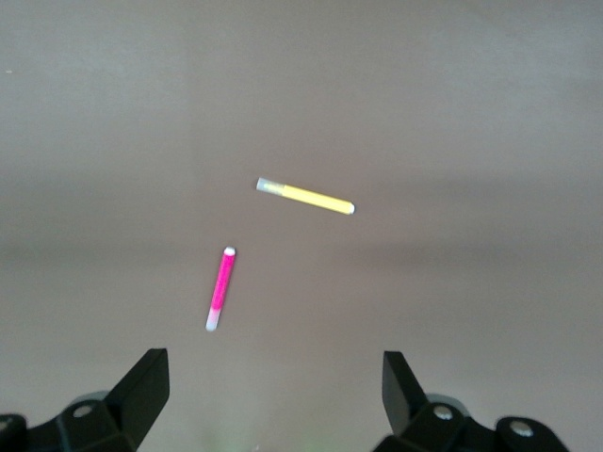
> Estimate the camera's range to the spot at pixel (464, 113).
~0.460 metres
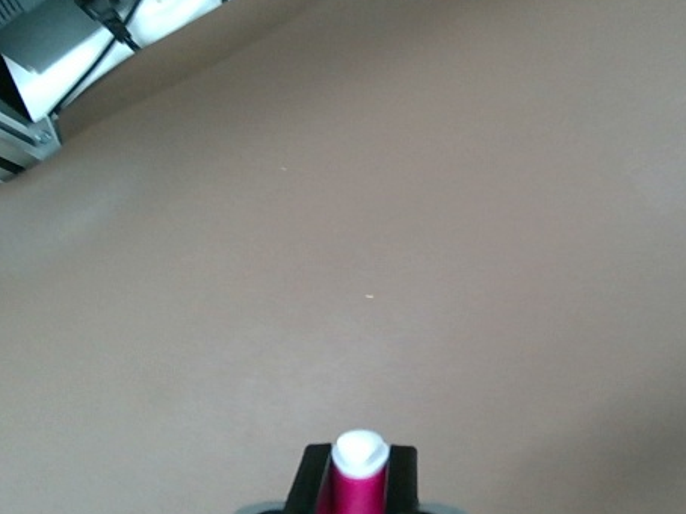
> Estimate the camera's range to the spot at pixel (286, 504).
~0.131 metres
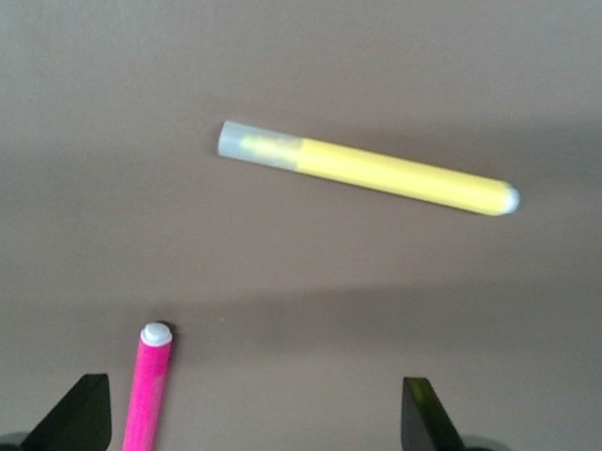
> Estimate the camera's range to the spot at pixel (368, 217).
~0.234 metres
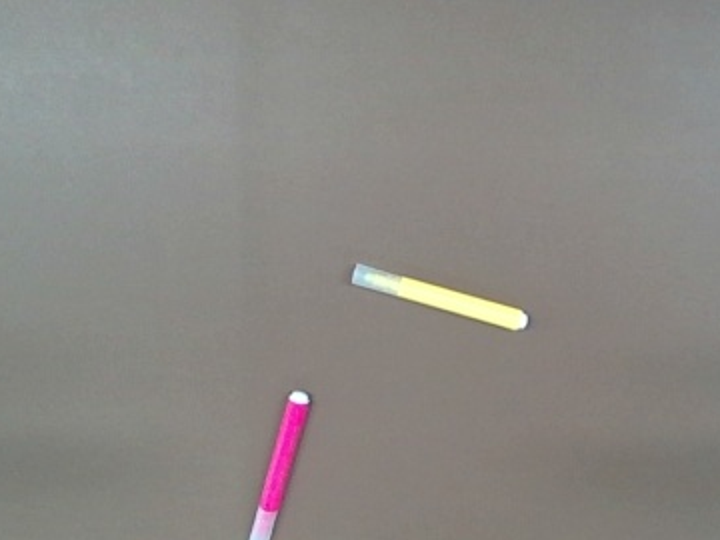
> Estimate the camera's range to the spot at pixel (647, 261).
~0.558 metres
